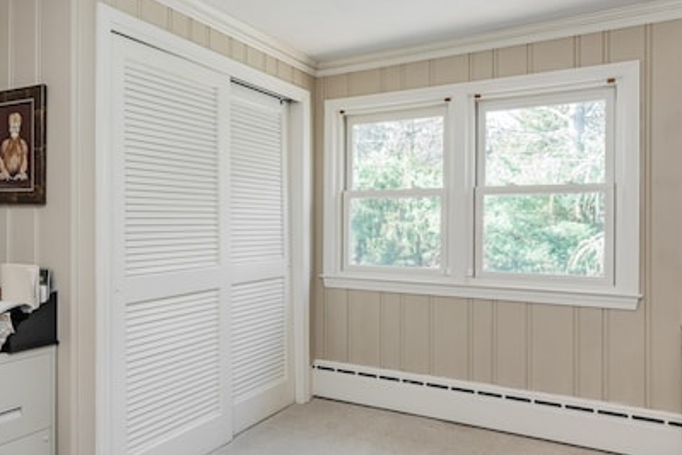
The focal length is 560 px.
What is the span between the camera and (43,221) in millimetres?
2328

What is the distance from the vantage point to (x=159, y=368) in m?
2.75

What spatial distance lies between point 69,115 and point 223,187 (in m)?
1.04

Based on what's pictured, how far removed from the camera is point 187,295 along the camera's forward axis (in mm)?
2926

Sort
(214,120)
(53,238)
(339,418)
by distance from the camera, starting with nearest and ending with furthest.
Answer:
(53,238)
(214,120)
(339,418)

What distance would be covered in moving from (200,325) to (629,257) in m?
2.39

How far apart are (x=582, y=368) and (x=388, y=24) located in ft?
7.52

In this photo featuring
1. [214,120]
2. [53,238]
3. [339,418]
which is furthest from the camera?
[339,418]

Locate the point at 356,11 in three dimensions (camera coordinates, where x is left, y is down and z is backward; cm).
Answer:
(-8, -120, -309)

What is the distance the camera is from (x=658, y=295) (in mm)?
3127

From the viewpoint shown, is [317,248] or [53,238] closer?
[53,238]

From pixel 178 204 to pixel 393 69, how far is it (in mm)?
1817

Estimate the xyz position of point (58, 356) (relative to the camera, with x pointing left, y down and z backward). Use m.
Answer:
(1.20, 0.55, -2.30)

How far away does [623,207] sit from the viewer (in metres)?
3.19

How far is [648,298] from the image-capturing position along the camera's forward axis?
3.15 meters

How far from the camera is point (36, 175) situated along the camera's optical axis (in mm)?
2312

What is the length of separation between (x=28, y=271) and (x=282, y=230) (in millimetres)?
1818

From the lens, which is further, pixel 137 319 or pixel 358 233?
pixel 358 233

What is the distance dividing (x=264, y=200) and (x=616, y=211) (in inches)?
82.2

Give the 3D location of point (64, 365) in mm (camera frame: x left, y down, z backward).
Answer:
(1169, 579, -2291)

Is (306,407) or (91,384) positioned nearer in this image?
(91,384)

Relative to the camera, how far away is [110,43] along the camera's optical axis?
2.43 m

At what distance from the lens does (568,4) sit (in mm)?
3067
